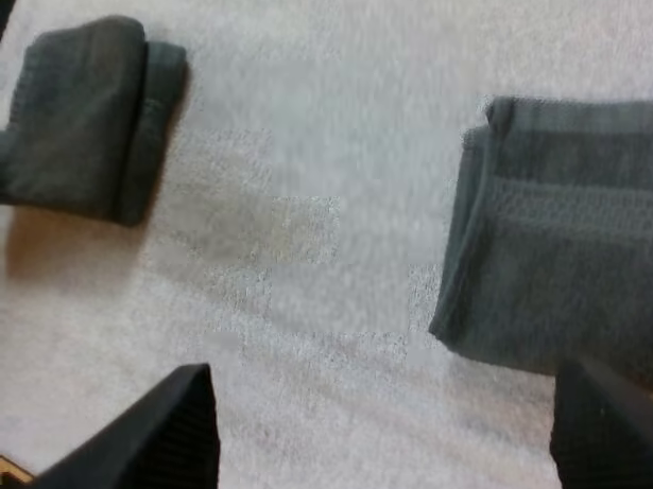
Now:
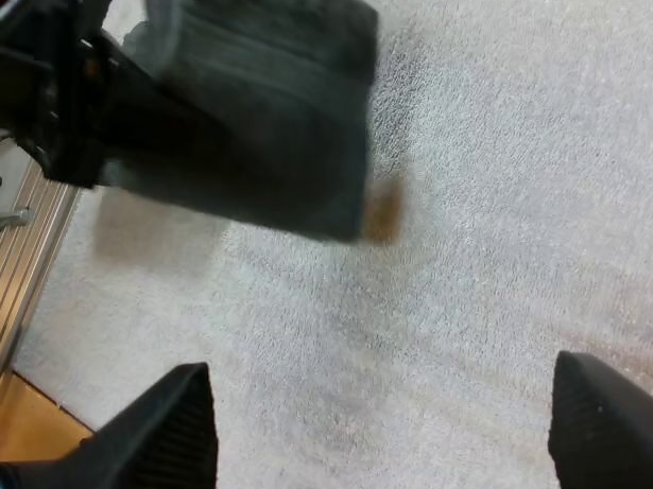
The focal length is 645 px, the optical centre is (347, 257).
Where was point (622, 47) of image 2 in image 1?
[523, 48]
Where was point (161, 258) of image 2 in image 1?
[77, 278]
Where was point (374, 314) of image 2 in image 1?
[299, 322]
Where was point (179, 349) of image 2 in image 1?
[101, 372]
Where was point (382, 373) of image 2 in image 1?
[310, 382]
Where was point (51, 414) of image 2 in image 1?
out of view
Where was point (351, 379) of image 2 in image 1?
[279, 389]
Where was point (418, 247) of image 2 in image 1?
[339, 253]
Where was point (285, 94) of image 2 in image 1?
moved
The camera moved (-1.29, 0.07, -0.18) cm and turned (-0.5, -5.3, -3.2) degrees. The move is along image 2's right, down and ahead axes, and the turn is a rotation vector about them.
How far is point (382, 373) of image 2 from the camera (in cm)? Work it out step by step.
In image 1: (310, 382)
Lens distortion: small
With the camera's turn undone = (310, 382) rotated by (0.5, 5.3, 3.2) degrees = (363, 375)
Disparity in x = 363 - 382 = -19 px
Pixels from centre = 363 - 347 = 16 px
Depth = (focal length · move right - pixels from centre · move ahead) / disparity = (645 · (-1.29) - 16 · (-0.18)) / (-19) = (-832.05 - (-2.88)) / (-19) = -829.17 / (-19) = 43.6 cm
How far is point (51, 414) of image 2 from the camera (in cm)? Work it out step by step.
In image 1: out of view, so can't triangulate
Depth ≈ 58.4 cm
